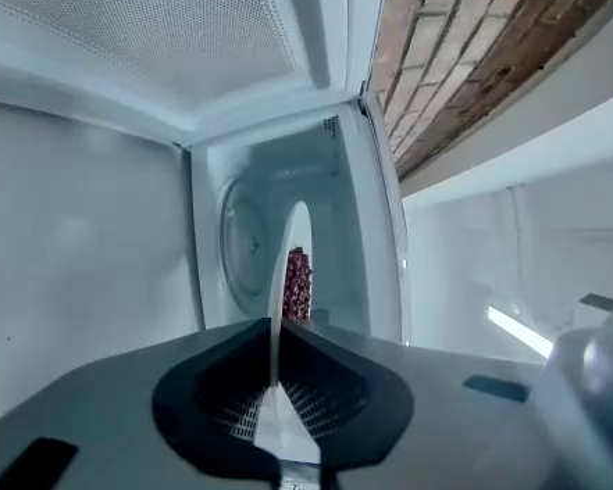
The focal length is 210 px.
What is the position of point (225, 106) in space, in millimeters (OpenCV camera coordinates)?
(-81, -145, 179)

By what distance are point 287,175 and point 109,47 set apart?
41.3cm

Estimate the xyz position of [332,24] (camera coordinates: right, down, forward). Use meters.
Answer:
(0.024, -0.142, 0.095)

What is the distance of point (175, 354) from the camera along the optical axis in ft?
0.210

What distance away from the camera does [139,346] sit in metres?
0.164

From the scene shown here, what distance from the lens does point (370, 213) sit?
0.725 feet

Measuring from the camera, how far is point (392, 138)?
0.630m

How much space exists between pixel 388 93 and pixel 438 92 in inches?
5.16

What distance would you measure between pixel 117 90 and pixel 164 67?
0.047 metres

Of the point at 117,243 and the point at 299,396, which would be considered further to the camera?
the point at 117,243

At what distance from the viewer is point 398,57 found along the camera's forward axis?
26.2 cm

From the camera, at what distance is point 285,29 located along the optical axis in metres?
0.099

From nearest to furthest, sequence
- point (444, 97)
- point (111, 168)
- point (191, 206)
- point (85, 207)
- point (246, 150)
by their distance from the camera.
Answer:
point (85, 207) → point (111, 168) → point (191, 206) → point (246, 150) → point (444, 97)

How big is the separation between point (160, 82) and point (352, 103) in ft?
0.671

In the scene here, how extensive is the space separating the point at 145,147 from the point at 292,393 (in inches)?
10.70

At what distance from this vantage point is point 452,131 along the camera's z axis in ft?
1.970

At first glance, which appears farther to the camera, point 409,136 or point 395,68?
point 409,136

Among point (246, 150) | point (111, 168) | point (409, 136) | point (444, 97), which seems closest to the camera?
point (111, 168)

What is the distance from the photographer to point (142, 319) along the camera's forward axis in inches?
6.81

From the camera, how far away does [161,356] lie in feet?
0.202

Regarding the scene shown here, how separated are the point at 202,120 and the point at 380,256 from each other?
0.809ft

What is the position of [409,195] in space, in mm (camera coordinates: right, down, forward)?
(648, -297, 1251)

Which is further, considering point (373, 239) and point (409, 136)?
point (409, 136)
